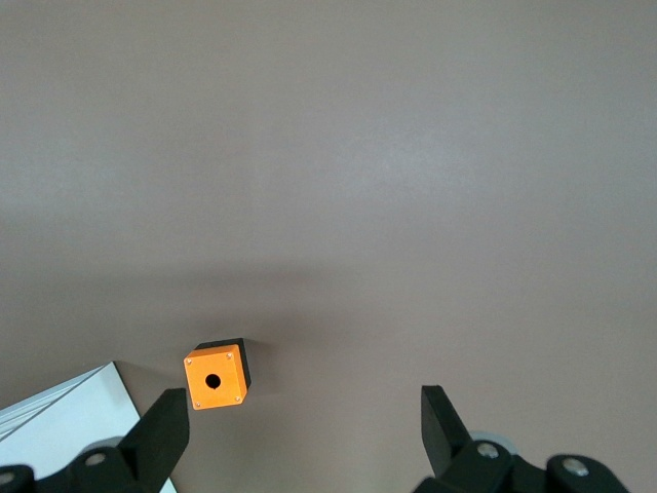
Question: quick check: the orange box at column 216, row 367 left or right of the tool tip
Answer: It's left for the orange box at column 216, row 367.

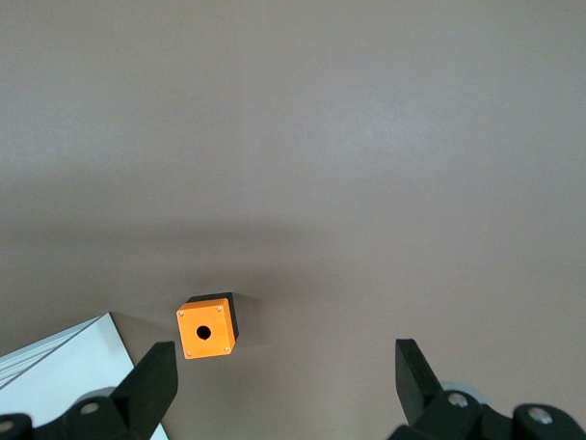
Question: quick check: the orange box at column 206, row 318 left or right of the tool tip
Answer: It's left for the orange box at column 206, row 318.

